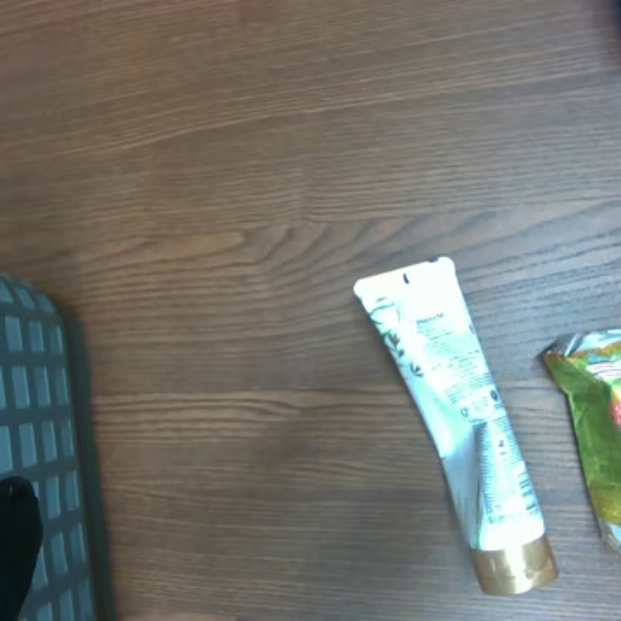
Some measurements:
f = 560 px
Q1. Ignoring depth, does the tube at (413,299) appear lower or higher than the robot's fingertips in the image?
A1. higher

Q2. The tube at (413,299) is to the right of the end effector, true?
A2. yes

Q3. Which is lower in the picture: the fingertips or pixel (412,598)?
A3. pixel (412,598)

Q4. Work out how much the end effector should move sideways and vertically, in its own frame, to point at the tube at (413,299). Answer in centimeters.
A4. 5.9 centimeters right / 8.4 centimeters down

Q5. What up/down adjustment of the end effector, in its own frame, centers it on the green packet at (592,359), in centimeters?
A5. 9.4 centimeters down

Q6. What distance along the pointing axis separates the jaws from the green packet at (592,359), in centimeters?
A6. about 20.7 centimeters

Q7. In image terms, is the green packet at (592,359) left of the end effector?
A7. no

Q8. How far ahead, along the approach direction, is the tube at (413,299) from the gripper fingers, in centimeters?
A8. about 26.8 centimeters

